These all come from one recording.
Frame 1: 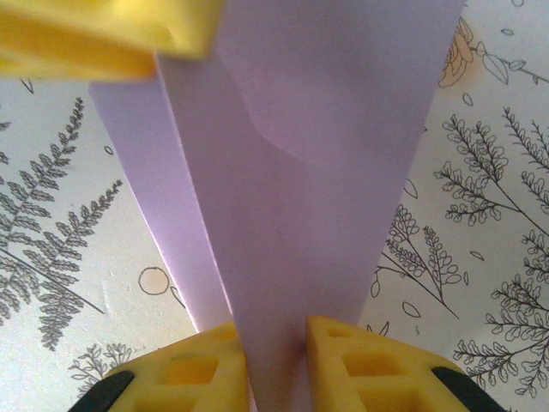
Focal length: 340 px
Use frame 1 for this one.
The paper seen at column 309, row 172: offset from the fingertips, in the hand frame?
Right: 9 millimetres, then up: 39 millimetres, then forward: 25 millimetres
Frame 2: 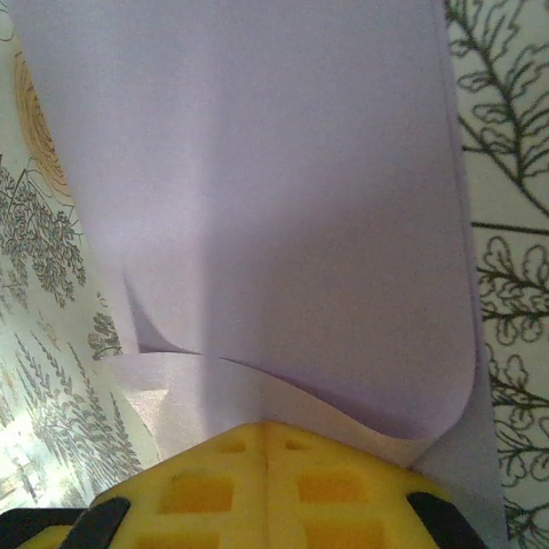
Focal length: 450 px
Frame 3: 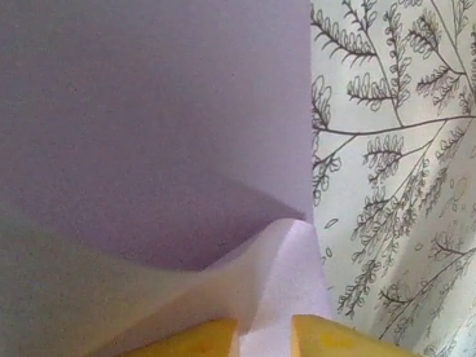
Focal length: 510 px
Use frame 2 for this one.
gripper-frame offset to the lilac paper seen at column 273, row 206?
Right: 0 millimetres, then up: 51 millimetres, then back: 1 millimetre
